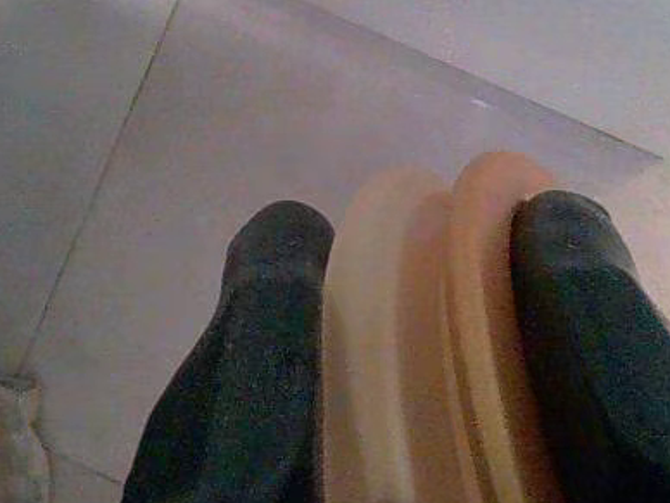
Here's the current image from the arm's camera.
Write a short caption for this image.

Dark gripper fingers around smooth tan and orange shapes over a light floor.

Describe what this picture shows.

Two dark, rounded gripper fingers sit on either side of blurry tan and orange rounded objects above a pale tiled floor.

Who is nearer to the camera, the point at (641, 177) or the point at (627, 258)?

The point at (627, 258).

depth from camera for the point at (537, 196)
Measure in cm.

8.8cm.

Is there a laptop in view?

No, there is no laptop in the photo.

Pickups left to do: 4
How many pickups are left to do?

4 pickups

what depth is the point at (76, 185) at
Measure in cm.

67.4cm.

From the camera's point of view, which is nearer: the point at (366, 282) or the tiled floor at (68, 171)?

The point at (366, 282).

